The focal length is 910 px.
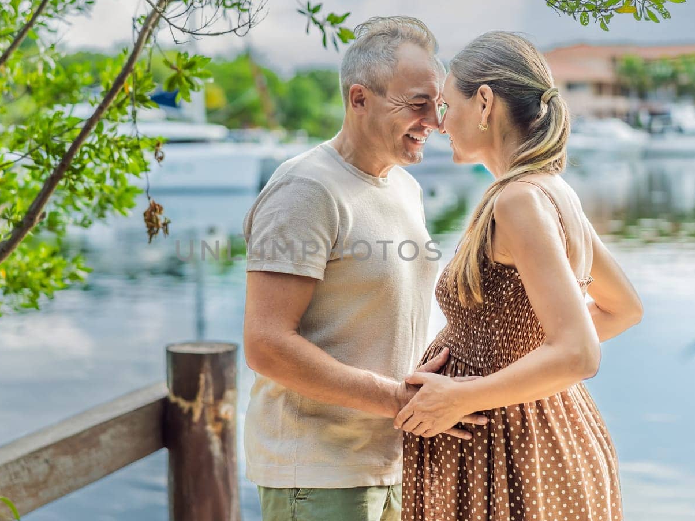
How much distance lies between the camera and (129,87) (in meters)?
1.91

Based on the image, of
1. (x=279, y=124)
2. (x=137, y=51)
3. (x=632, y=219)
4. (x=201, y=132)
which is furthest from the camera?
(x=279, y=124)

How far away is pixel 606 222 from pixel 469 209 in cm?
338

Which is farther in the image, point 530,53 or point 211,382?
point 211,382

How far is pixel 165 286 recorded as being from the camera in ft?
36.4

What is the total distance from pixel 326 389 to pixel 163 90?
0.87 meters

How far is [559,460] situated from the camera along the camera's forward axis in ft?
4.68

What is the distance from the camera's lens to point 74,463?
7.28 ft

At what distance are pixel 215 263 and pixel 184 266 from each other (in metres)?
0.48

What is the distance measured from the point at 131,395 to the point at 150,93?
0.96 m

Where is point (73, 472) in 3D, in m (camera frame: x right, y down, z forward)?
(-0.68, 0.52, 2.22)

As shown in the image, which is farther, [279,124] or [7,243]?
[279,124]

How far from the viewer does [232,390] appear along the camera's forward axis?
8.38ft

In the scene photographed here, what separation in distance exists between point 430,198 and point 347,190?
76.6 ft

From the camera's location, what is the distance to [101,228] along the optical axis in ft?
59.7

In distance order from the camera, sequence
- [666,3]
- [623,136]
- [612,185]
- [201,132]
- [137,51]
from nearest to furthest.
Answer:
1. [666,3]
2. [137,51]
3. [201,132]
4. [612,185]
5. [623,136]

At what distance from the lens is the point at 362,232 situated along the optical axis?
1.53 metres

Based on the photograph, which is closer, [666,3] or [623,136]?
[666,3]

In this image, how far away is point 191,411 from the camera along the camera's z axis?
97.5 inches

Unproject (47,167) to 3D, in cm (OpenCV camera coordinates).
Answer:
(-63, -19, 186)

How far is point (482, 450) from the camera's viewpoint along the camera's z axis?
146 centimetres

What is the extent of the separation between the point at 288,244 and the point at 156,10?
1.48ft

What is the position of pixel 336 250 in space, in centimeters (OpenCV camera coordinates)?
(-2, -2, 151)
